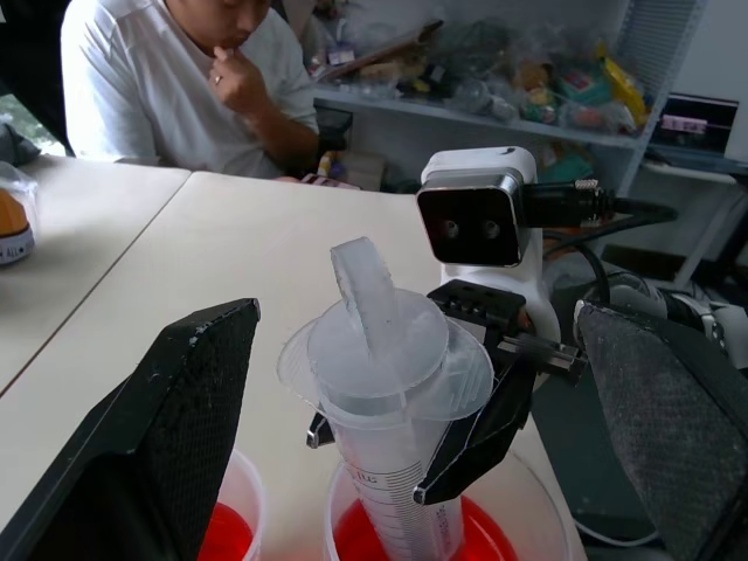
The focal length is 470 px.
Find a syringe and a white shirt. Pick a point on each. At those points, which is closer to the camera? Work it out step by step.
Syringe: pixel (382, 365), depth ≈ 12.4 cm
White shirt: pixel (142, 102), depth ≈ 82.5 cm
Compare the depths: 12.4 < 82.5
Closer to the camera: syringe
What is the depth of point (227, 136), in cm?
92.4
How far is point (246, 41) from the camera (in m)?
0.863
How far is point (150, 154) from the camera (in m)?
0.874
